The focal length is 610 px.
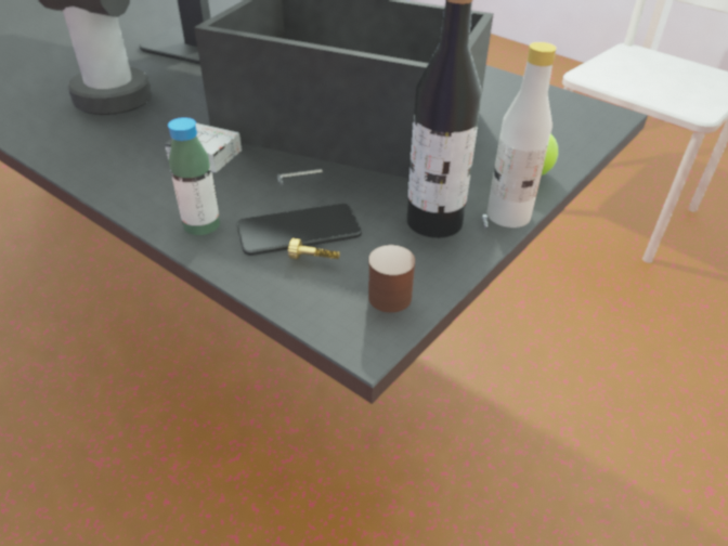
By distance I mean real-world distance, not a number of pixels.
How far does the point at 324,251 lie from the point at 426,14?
492 mm

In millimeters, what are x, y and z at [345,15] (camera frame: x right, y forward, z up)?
(-31, 1036, 438)

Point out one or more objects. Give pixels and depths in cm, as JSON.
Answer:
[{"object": "bottle", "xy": [523, 143], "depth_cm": 72.6}, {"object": "phone", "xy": [297, 228], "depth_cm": 78.3}, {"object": "cylinder", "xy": [391, 278], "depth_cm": 64.6}]

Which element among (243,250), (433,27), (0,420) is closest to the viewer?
(243,250)

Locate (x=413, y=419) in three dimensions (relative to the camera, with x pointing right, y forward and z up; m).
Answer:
(0.112, 1.364, -0.331)

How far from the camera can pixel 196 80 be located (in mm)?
1142

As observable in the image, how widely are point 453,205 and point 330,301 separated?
201 mm

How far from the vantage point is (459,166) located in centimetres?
72.1

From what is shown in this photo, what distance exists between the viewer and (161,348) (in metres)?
1.521

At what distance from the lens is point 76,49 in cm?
99.3

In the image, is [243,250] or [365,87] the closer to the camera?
[243,250]

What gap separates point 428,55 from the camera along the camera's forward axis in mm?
1026

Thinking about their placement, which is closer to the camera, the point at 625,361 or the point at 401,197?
the point at 401,197

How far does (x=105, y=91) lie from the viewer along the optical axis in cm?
101.6

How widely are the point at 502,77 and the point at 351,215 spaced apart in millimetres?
573

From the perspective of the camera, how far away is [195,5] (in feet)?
3.896

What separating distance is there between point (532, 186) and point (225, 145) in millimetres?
446

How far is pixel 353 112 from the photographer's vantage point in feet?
2.822
